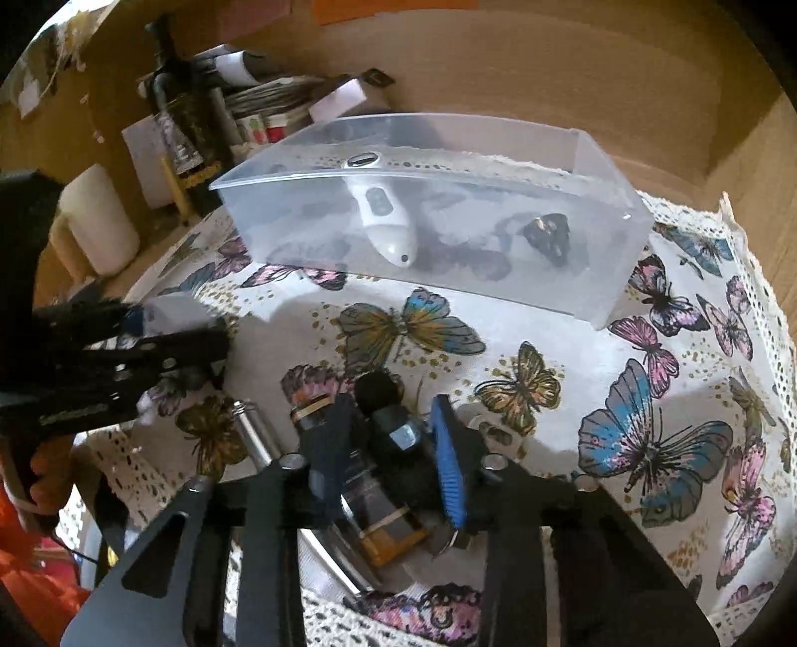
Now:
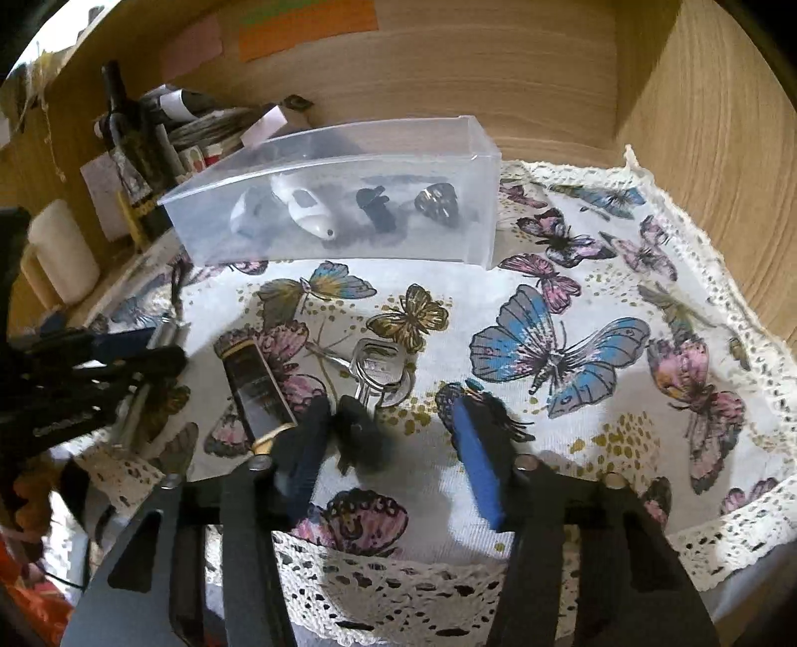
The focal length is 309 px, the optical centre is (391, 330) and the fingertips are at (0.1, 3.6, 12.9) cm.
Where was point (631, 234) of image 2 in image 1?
[720, 296]
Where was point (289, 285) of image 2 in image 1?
[378, 318]
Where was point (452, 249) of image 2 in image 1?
[562, 297]
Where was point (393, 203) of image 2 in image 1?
[497, 225]
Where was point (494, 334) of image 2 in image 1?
[601, 419]
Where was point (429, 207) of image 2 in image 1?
[540, 239]
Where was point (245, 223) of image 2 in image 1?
[314, 222]
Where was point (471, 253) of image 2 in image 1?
[584, 309]
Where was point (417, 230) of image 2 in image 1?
[522, 264]
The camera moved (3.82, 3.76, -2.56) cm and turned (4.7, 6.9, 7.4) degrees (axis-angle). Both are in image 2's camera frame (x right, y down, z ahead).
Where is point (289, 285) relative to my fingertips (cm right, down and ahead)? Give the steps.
In image 1: (378, 318)
Lens distortion: small
With the camera's turn undone = (378, 318) rotated by (-4.7, -6.9, -7.4) degrees = (341, 348)
Shift in y = 348 - 285 = 63 px
Pixels from centre = 348 - 330 = 18 px
Depth = (focal length · move down - pixels from centre · move ahead) / shift = (309 · 3.76 - 18 · (-2.56)) / 63 = (1161.84 - (-46.08)) / 63 = 1207.92 / 63 = 19.2 cm
Right of the camera ≈ -6.7 cm
Down from the camera ≈ -2.9 cm
Offset = (right, down, depth) - fingertips = (-6.7, -2.9, 19.2) - (0.1, 3.6, 12.9) = (-6.8, -6.5, 6.3) cm
Between the fingers? no
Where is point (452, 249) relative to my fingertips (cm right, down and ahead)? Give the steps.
In image 1: (562, 297)
Lens distortion: too large to triangulate
Depth by eye ≈ 18.6 cm
Right of the camera ≈ 3.8 cm
Down from the camera ≈ -5.1 cm
Offset = (right, down, depth) - fingertips = (3.8, -5.1, 18.6) - (0.1, 3.6, 12.9) = (3.7, -8.7, 5.7) cm
Between the fingers? no
